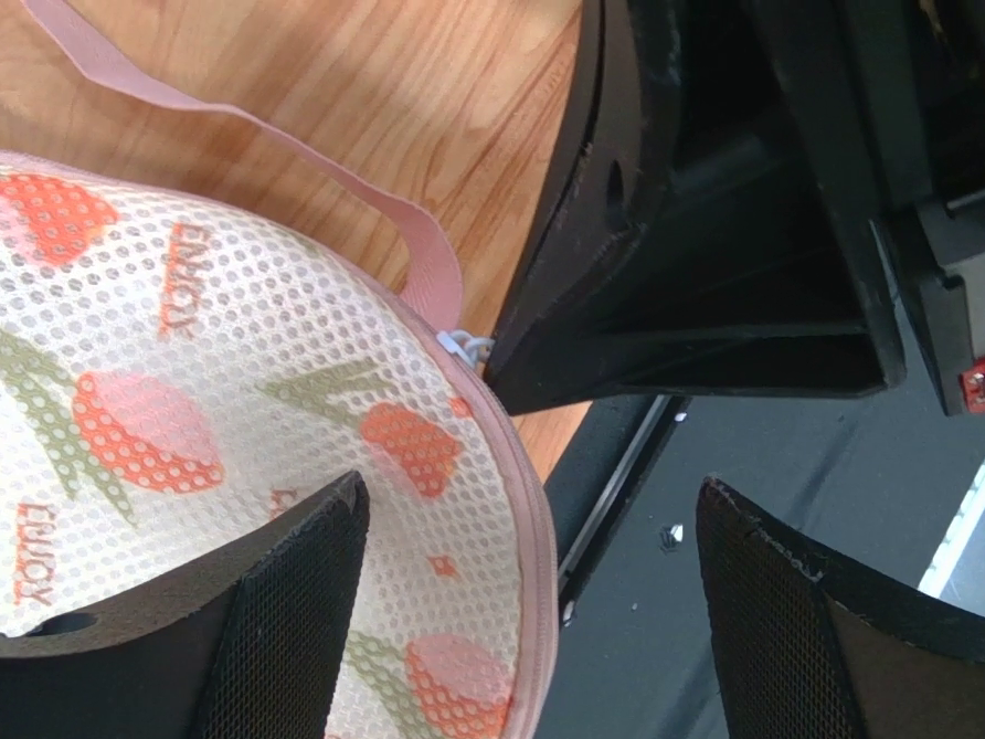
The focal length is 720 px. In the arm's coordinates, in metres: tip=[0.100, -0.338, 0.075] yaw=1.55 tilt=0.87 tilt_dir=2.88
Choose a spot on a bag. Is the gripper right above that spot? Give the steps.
Bag: at (118, 366)
Where the gripper would land: (529, 496)
Offset right in the picture ≈ -0.079 m
Offset up in the picture ≈ 0.026 m
Picture right, in the arm's axes = (cos(yaw), sin(yaw)) = (cos(1.55), sin(1.55)) = (0.021, 1.000)
Picture up, in the arm's axes = (-sin(yaw), cos(yaw)) = (-1.000, 0.021)
Move = offset right × picture right + offset up × picture up = -0.079 × (0.021, 1.000) + 0.026 × (-1.000, 0.021) = (-0.028, -0.078) m
Target = tip + move = (0.100, -0.338) + (-0.028, -0.078) = (0.072, -0.416) m
Length of the move = √((-0.028)² + (-0.078)²) = 0.083 m
Lined up (within 0.02 m)? 0.083 ≥ 0.02, so no
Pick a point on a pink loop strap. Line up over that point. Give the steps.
Pink loop strap: at (432, 294)
Where the gripper would land: (529, 496)
Offset right in the picture ≈ -0.012 m
Offset up in the picture ≈ 0.049 m
Picture right, in the arm's axes = (cos(yaw), sin(yaw)) = (cos(1.55), sin(1.55)) = (0.021, 1.000)
Picture up, in the arm's axes = (-sin(yaw), cos(yaw)) = (-1.000, 0.021)
Move = offset right × picture right + offset up × picture up = -0.012 × (0.021, 1.000) + 0.049 × (-1.000, 0.021) = (-0.049, -0.011) m
Target = tip + move = (0.100, -0.338) + (-0.049, -0.011) = (0.051, -0.349) m
Length of the move = √((-0.049)² + (-0.011)²) = 0.050 m
Lined up before the move (within 0.02 m)? 0.050 ≥ 0.02, so no
